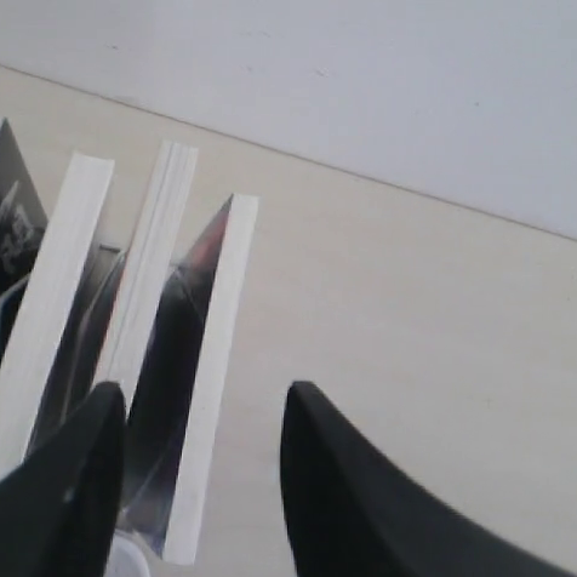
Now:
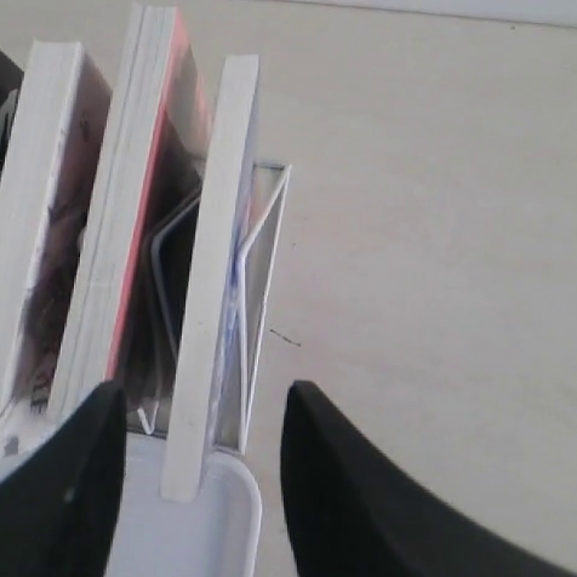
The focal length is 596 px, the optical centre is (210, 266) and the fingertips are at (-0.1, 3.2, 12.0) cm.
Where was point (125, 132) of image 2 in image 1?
[151, 242]
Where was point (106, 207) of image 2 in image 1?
[130, 302]
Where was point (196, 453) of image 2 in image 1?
[197, 523]
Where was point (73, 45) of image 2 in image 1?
[108, 162]
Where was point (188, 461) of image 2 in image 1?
[189, 530]
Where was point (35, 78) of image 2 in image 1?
[76, 181]
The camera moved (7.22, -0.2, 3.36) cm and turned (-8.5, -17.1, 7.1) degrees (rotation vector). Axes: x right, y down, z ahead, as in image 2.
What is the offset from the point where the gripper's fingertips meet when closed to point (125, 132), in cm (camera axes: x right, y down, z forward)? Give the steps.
Match in image 1: (151, 242)
Lens distortion: small
Corrected for the turn = (151, 242) rotated by (8.5, 17.1, -7.1) degrees = (323, 147)
Shift in x = 323 − 125 = 198 px
Pixels from centre = 323 − 210 = 113 px
Depth = (focal length × move right − pixels from centre × move ahead) ÷ shift = (596 × 7.22 − 113 × 3.36) ÷ 198 = (4303.12 − 379.68) ÷ 198 = 3923.44 ÷ 198 = 19.8 cm
Right of the camera = (x − centre x) × depth ÷ focal length = (125 − 210) × 19.8 ÷ 596 = -2.8 cm
Down from the camera = (y − centre y) × depth ÷ focal length = (132 − 266) × 19.8 ÷ 596 = -4.5 cm
Offset = (right, down, depth) − fingertips = (-2.8, -4.5, 19.8) − (-0.1, 3.2, 12.0) = (-2.7, -7.7, 7.8) cm
Between the fingers? no
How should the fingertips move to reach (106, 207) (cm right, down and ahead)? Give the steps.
Match in image 1: (130, 302)
Lens distortion: small
Corrected for the turn = (130, 302) rotated by (8.5, 17.1, -7.1) degrees = (309, 211)
Shift in x = 309 − 106 = 203 px
Pixels from centre = 309 − 210 = 99 px
Depth = (focal length × move right − pixels from centre × move ahead) ÷ shift = (596 × 7.22 − 99 × 3.36) ÷ 203 = (4303.12 − 332.64) ÷ 203 = 3970.48 ÷ 203 = 19.6 cm
Right of the camera = (x − centre x) × depth ÷ focal length = (106 − 210) × 19.6 ÷ 596 = -3.4 cm
Down from the camera = (y − centre y) × depth ÷ focal length = (207 − 266) × 19.6 ÷ 596 = -1.9 cm
Offset = (right, down, depth) − fingertips = (-3.4, -1.9, 19.6) − (-0.1, 3.2, 12.0) = (-3.3, -5.1, 7.6) cm
Between the fingers? no
